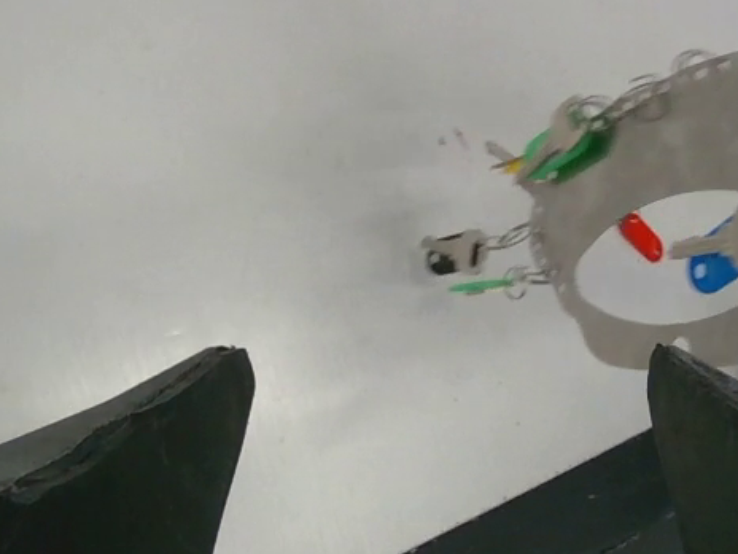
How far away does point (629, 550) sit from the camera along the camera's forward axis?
42.5cm

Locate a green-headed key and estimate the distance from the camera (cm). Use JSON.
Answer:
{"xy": [565, 148], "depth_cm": 26.1}

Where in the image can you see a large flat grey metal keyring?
(724, 109)

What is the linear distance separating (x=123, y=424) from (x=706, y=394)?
90mm

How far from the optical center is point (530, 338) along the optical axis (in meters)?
0.427

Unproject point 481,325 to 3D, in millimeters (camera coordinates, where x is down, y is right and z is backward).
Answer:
(29, 68, -414)

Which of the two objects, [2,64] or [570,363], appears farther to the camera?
[570,363]

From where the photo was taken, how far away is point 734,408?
0.098 m

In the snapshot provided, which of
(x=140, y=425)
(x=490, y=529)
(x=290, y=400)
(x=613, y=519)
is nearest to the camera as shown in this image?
(x=140, y=425)

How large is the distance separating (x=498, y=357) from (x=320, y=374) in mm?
114

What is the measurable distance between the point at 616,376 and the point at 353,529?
0.683 ft

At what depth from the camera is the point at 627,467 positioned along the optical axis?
0.439 metres

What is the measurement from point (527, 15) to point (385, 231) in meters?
0.214

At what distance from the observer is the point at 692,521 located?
0.114m

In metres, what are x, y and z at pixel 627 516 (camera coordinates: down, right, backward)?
(0.156, 0.168, -0.431)

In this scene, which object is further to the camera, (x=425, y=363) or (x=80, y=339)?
(x=425, y=363)

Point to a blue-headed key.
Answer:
(716, 268)

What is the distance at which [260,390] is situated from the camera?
0.351m

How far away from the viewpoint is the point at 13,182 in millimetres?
326

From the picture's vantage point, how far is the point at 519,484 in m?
0.402
